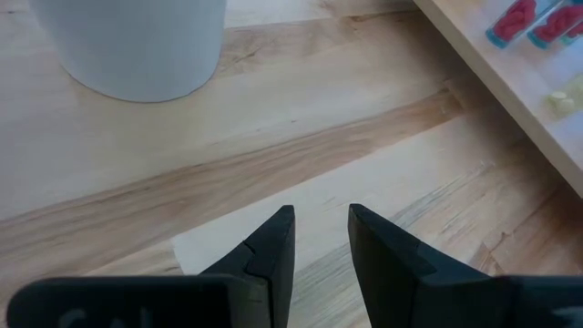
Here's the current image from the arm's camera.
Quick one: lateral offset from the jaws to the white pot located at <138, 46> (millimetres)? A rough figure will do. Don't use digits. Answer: Seventy-nine millimetres to the left
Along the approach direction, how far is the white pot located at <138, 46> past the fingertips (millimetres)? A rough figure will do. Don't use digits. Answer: Forty-four millimetres
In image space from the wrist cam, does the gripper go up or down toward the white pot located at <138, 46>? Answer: Up
